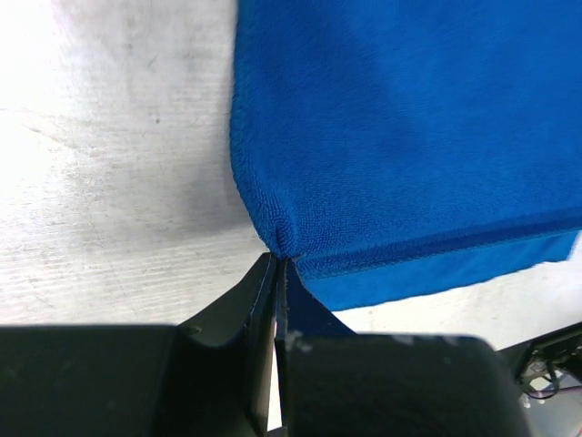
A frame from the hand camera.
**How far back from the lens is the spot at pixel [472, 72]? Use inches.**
7.0 inches

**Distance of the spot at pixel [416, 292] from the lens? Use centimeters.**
25.5 centimeters

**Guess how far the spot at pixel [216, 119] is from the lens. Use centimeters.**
14.4 centimeters

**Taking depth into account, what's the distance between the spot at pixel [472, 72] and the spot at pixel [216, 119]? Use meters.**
0.130 meters

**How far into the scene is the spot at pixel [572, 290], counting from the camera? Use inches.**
14.4 inches

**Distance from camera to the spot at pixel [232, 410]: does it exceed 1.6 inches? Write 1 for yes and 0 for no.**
1

